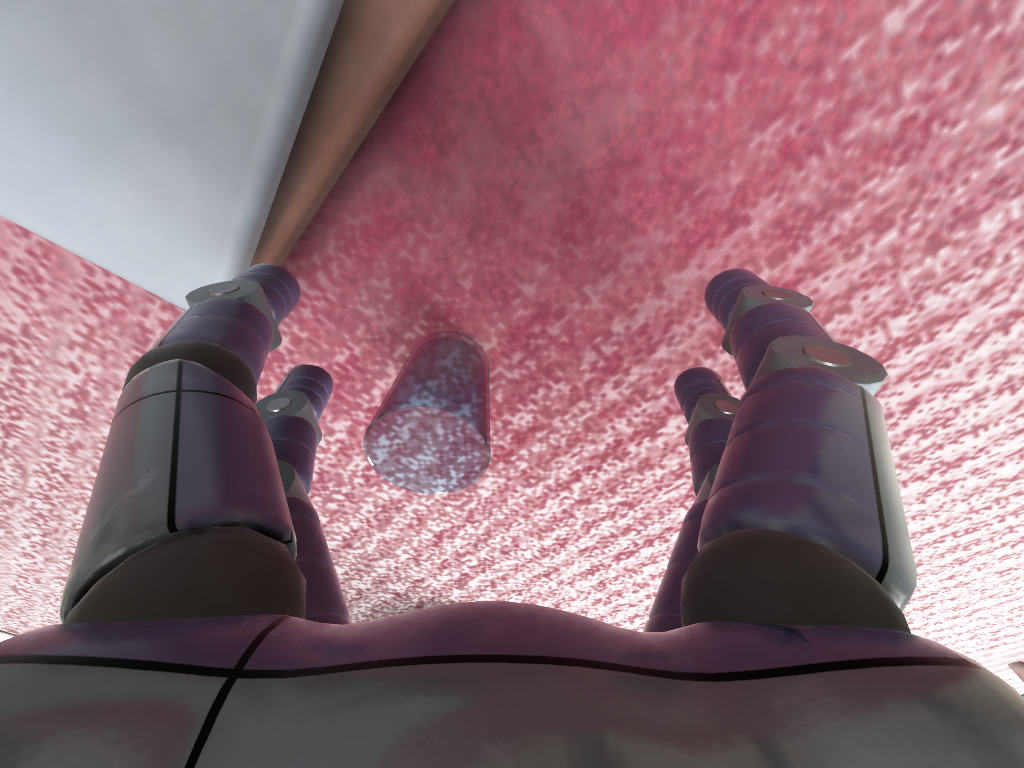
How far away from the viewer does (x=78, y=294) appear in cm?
24.5

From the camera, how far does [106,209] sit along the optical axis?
0.17m

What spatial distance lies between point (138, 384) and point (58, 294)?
303mm

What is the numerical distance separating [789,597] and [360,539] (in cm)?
45.2

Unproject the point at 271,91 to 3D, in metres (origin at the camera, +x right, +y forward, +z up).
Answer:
(-0.097, 0.145, 0.118)

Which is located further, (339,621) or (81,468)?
(81,468)

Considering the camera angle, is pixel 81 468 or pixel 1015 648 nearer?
pixel 81 468

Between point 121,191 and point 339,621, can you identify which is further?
point 121,191

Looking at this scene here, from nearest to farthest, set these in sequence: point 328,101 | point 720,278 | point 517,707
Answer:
point 517,707, point 720,278, point 328,101

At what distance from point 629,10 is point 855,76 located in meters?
0.12

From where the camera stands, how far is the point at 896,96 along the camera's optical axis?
188 millimetres

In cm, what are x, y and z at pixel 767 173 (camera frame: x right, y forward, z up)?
(14.7, 20.8, 12.1)

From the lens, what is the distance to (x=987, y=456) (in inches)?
13.50

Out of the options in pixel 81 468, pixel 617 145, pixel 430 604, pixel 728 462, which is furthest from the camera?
pixel 430 604

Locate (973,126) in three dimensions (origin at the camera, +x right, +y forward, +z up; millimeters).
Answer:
(251, 196, 140)

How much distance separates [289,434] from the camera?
0.402 feet

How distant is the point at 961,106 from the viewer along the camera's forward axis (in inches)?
7.51

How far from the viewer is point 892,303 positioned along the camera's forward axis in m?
0.25

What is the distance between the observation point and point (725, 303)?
12.4 centimetres

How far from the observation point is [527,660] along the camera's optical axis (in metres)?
0.03

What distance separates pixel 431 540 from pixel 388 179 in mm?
363

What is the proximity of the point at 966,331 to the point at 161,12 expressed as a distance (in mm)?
494

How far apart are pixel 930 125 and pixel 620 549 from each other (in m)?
0.42
